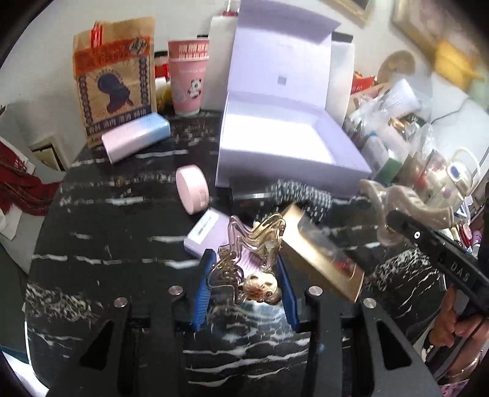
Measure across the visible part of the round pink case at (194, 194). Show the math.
Actual size ≈ 5.2 cm
Endpoints: (186, 165), (199, 212)
Apparent size = sqrt((199 - 186)^2 + (212 - 165)^2) = 49 px
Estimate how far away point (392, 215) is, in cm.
14.0
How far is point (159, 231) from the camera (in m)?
0.19
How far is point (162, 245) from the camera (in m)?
0.18
